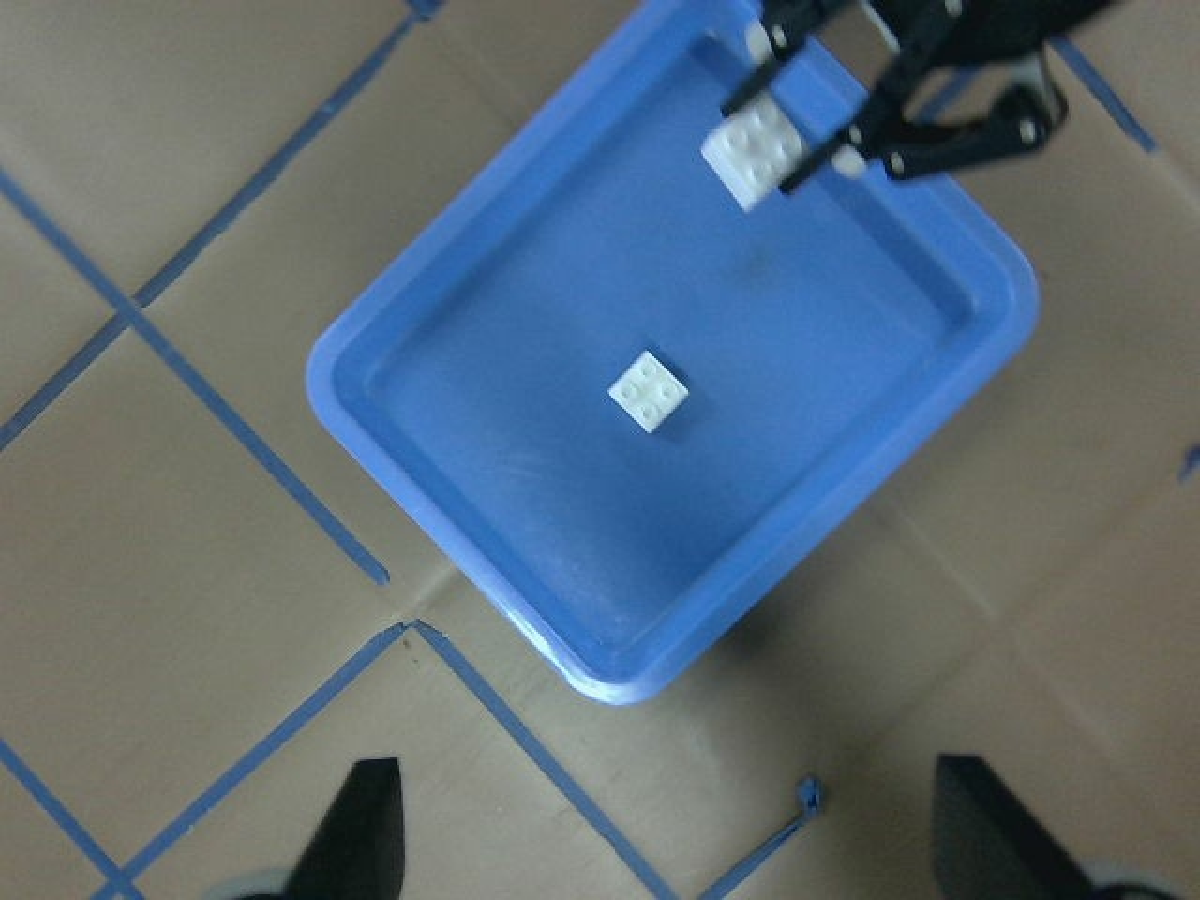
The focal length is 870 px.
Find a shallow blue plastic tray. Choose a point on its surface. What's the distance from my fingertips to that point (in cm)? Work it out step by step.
Where the fingertips would meet: pixel (672, 765), depth ≈ 16.0 cm
Shallow blue plastic tray: pixel (831, 319), depth ≈ 49.3 cm
Ahead = object depth - fingertip depth = 49.3 - 16.0 = 33.3 cm
Right of the fingertips ≈ 11.6 cm
Down from the fingertips ≈ -13.3 cm
Straight-line distance = √(ahead² + right² + down²) = √(33.3² + 11.6² + (-13.3)²) = 37.7 cm
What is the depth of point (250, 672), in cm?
51.1
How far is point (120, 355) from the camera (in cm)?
50.6
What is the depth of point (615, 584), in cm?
50.3
